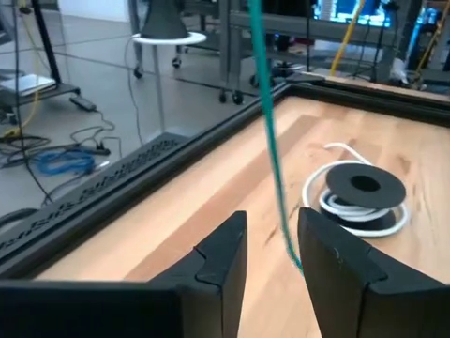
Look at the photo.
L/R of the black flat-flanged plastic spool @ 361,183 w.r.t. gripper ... right
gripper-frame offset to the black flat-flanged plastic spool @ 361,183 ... 94 mm to the right, 49 mm down, 160 mm forward
